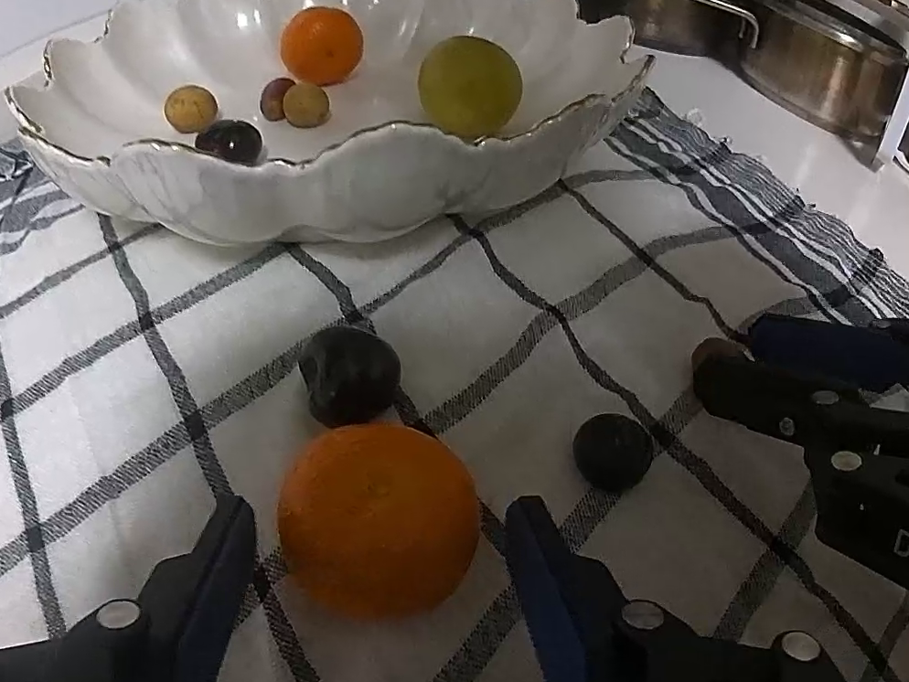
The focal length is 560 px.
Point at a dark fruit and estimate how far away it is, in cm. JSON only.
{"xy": [347, 367], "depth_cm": 14.8}
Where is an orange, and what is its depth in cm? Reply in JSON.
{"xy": [378, 503], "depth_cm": 10.8}
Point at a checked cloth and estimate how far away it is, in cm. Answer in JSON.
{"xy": [12, 396], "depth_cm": 16.8}
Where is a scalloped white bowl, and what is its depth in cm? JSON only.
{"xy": [368, 177], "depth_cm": 14.2}
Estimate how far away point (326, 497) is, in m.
0.110
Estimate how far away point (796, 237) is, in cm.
21.8
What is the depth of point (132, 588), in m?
0.128
